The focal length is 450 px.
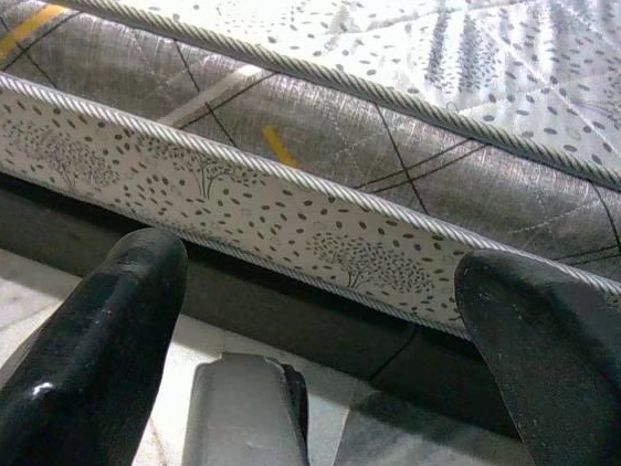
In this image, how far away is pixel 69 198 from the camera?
486 mm

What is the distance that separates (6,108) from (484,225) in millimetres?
396

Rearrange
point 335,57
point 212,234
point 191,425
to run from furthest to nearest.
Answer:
point 212,234 > point 335,57 > point 191,425

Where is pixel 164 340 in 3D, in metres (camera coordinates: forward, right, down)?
(0.084, -0.027, 0.020)

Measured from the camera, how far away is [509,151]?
28.2 centimetres

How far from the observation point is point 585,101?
29.7 cm

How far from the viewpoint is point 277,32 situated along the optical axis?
0.294 metres

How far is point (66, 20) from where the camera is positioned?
1.016 feet

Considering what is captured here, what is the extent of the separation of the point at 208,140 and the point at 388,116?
0.433ft

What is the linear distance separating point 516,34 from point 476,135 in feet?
0.350

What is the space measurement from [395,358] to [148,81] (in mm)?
387

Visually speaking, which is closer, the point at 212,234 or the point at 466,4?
the point at 466,4

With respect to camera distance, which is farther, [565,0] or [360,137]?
[565,0]

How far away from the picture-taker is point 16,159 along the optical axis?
0.439 m

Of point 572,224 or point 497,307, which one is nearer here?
point 497,307

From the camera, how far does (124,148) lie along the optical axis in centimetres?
36.9

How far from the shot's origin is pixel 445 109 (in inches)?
11.03

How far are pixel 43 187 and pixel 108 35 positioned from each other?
0.251m

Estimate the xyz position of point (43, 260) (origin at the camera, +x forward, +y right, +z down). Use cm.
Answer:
(60.0, -36.2, 3.7)

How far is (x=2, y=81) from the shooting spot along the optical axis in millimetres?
350

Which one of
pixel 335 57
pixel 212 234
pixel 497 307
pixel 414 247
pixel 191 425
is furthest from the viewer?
pixel 212 234

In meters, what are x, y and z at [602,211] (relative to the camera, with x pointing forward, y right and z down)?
(0.284, 0.182, -0.013)

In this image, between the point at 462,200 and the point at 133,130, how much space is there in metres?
0.249
